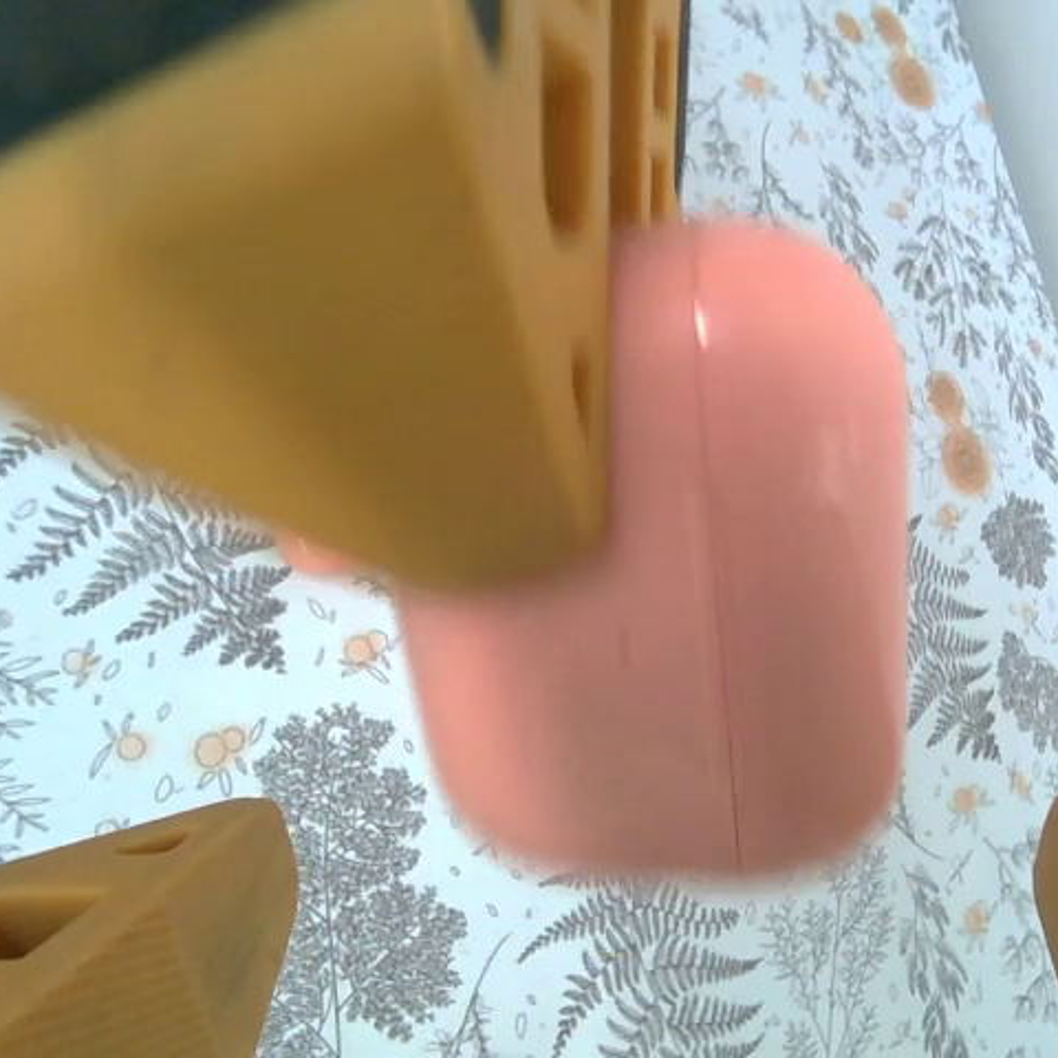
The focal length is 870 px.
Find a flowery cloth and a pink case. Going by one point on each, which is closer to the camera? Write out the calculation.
Flowery cloth: pixel (146, 666), depth ≈ 29.6 cm
Pink case: pixel (682, 706), depth ≈ 7.0 cm
Compare the depths: 7.0 < 29.6
Answer: pink case
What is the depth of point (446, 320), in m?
0.042
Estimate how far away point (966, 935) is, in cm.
43.6
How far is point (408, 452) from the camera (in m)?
0.050
